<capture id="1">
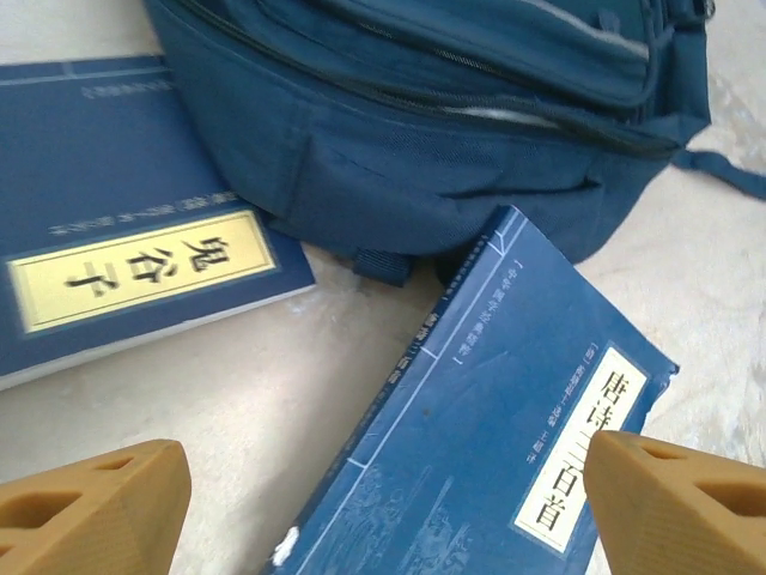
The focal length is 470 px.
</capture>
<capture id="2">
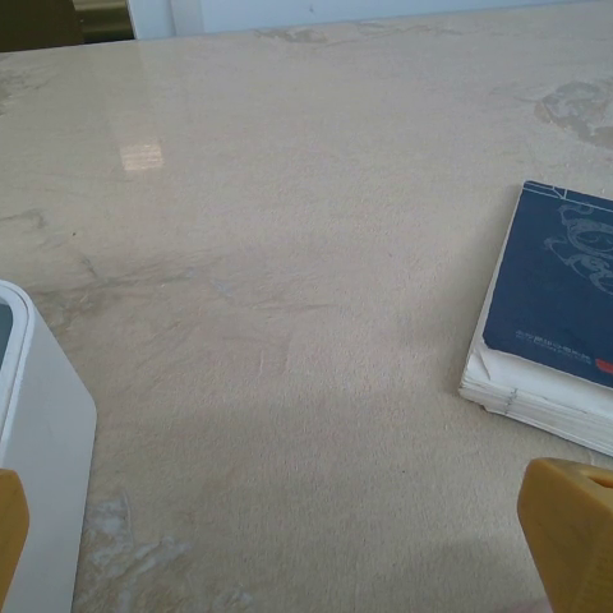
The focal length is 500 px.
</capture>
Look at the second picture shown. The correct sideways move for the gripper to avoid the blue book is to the left.
